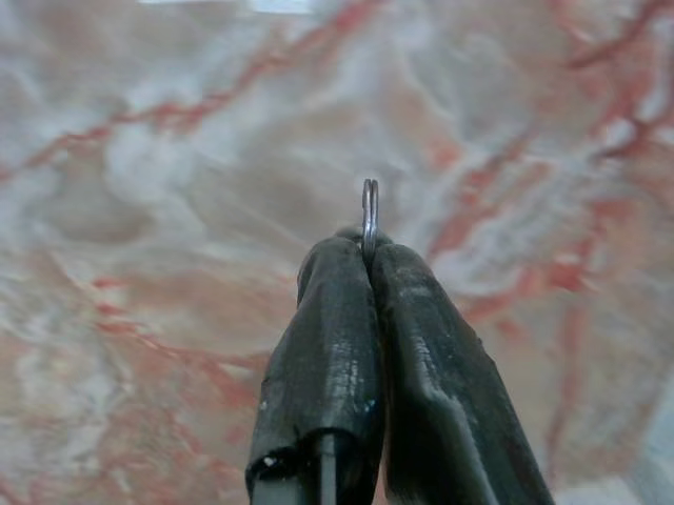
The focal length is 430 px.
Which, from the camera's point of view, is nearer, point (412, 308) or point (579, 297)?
point (412, 308)

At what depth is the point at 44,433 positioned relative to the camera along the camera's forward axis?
0.365 meters

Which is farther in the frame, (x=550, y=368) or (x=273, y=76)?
(x=550, y=368)

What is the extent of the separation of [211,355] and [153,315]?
61 millimetres

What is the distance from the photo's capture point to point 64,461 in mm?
385

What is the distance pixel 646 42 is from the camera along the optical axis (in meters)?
0.305

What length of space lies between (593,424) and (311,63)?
0.558 metres

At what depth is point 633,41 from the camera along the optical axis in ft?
0.992

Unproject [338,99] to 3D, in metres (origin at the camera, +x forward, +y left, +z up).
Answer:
(0.280, -0.003, 0.099)

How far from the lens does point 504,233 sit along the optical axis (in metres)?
0.359

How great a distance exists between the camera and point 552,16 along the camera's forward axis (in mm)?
282

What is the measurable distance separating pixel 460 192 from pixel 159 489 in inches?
16.26

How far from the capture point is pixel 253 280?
0.331 m

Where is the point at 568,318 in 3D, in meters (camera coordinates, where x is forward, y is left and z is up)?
(0.426, -0.241, -0.072)

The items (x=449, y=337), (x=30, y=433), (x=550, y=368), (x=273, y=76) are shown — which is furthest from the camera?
(x=550, y=368)

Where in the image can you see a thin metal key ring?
[369, 210]

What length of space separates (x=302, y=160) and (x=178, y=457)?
1.040 feet

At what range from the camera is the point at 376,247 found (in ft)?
0.296
